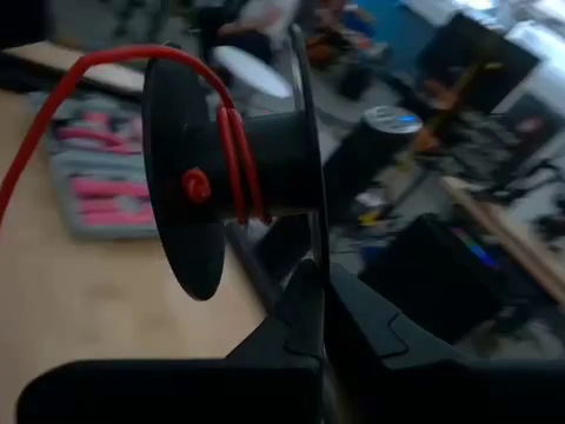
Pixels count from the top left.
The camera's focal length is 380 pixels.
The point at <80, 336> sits 0.34 m from the camera.
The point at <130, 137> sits 0.58 m from the camera.
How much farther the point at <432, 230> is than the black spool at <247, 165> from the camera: 1.81 m.
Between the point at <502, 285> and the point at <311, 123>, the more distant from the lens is the point at <502, 285>.
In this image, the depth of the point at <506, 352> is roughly 2.50 m.
